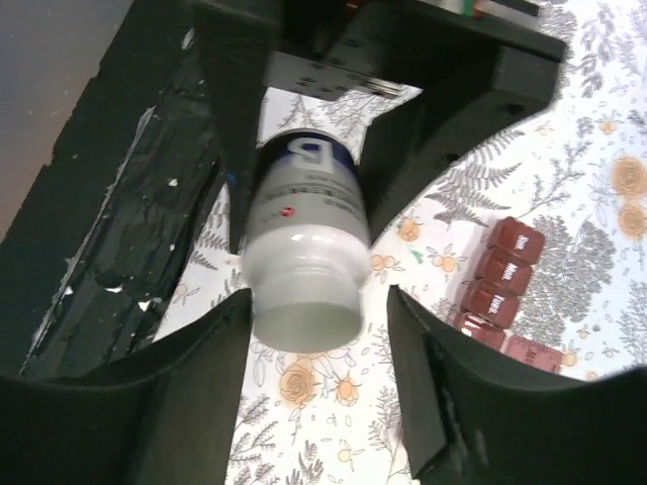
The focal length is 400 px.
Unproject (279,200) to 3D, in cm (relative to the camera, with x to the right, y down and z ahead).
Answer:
(-1.6, -1.7, 14.5)

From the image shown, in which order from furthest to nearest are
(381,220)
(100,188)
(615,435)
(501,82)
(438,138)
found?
1. (100,188)
2. (381,220)
3. (438,138)
4. (501,82)
5. (615,435)

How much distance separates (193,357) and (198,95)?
0.971 ft

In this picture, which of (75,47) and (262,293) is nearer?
(262,293)

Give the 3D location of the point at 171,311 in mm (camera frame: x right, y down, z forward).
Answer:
(-116, 49, 300)

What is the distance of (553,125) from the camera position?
361 millimetres

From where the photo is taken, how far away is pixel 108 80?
0.318m

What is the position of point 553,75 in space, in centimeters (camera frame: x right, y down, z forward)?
(6.3, -4.7, 10.7)

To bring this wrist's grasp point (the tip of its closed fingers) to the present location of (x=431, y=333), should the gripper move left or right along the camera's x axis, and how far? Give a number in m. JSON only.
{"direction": "right", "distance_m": 0.028}

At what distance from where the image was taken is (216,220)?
0.313 meters

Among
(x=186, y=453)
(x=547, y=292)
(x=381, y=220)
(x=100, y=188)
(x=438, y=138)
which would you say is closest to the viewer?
(x=186, y=453)

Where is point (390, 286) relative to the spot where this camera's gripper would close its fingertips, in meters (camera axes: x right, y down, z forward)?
(0.029, -0.003, 0.015)

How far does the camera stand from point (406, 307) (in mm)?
120

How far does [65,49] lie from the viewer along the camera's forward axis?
1.046ft

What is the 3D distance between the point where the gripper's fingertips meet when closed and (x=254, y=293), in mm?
25

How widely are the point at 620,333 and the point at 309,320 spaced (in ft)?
1.111

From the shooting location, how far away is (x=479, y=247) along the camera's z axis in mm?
337

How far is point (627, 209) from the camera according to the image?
14.10 inches

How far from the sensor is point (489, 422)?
57 millimetres

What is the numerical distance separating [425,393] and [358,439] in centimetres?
23.9

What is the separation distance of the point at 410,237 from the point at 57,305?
0.279 m

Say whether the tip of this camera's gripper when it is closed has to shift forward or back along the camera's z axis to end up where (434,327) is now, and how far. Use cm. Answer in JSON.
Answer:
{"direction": "back", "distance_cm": 4.7}

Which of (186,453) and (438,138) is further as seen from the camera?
(438,138)

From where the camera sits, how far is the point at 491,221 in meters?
0.341

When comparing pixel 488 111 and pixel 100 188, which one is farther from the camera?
pixel 100 188

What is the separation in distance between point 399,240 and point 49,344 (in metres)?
0.279

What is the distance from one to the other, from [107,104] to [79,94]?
24 mm
